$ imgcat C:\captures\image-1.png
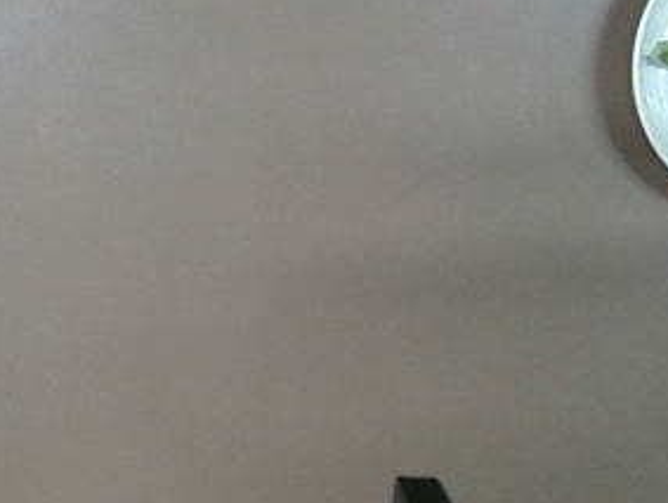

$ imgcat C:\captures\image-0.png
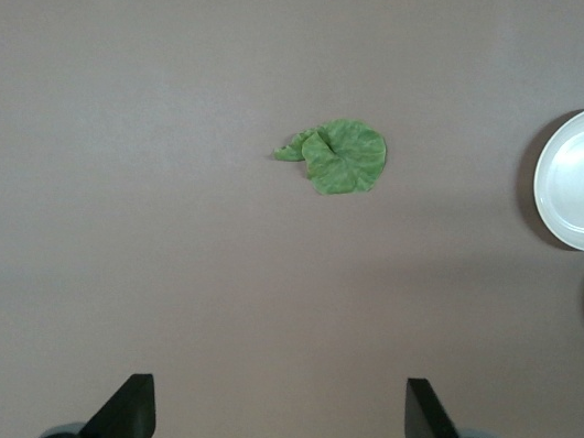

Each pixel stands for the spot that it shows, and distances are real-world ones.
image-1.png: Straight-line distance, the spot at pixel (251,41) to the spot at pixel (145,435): twenty-nine centimetres.
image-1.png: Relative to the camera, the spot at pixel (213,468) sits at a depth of sixty-seven centimetres.
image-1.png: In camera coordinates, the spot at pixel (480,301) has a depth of sixty-seven centimetres.
